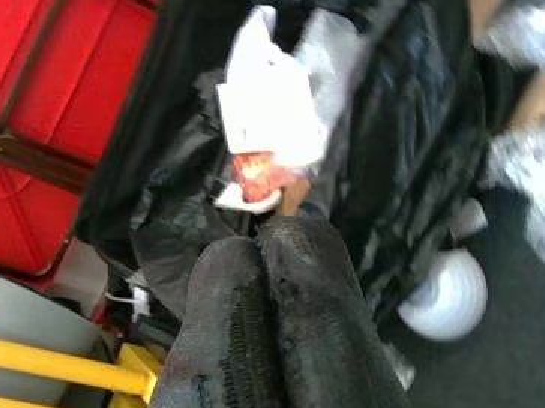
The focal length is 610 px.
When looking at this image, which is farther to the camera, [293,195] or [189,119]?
[189,119]

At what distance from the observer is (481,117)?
0.69 m

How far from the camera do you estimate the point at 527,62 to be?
2.283ft

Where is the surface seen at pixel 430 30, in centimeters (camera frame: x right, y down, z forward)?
(17.3, -19.0, 66.6)

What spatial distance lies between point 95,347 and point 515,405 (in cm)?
73.3

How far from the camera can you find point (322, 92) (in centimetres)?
72.5

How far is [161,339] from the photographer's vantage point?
115.1 centimetres

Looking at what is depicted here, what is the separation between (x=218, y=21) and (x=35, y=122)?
16.44 inches

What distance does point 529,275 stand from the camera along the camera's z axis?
0.67 meters

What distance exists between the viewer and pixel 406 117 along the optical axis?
692 mm

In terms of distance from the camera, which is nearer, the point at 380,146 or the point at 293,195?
the point at 380,146

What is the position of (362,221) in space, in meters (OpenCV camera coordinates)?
(0.097, 0.018, 0.676)

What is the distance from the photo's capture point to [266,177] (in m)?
0.82

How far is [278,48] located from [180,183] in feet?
0.84

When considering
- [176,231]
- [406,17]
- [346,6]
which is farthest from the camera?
[176,231]

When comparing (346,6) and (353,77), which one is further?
(346,6)

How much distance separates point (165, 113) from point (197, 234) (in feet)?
0.66

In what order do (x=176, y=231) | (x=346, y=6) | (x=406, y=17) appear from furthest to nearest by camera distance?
(x=176, y=231), (x=346, y=6), (x=406, y=17)

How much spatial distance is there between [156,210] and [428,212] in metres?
0.39

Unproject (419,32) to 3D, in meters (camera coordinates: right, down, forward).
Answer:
(0.162, -0.189, 0.668)

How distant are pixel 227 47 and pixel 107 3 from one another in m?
0.31

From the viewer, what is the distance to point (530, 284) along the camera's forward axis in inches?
26.03

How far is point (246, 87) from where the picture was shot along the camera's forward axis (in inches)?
31.69
